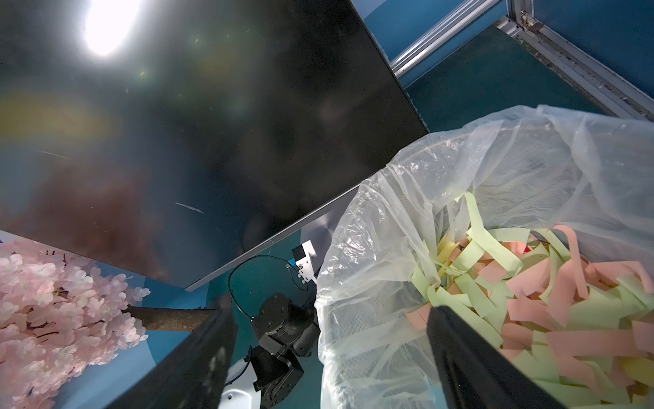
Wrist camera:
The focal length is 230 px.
How far do I shift left or right to line up with the pale yellow-green sticky note seen at (480, 301)? Answer in millimeters. Answer in JSON. Use signs: + is right.
Answer: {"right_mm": 178}
Is the separation between the pale green sticky note seen at (439, 296) and the tool tip below 160 mm? Answer in JSON.
Answer: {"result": false}
How far should I advance the hand so its fingertips are level with the pale yellow-green sticky note seen at (480, 301)? Answer in millimeters. Answer in JSON.
Answer: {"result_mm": 126}
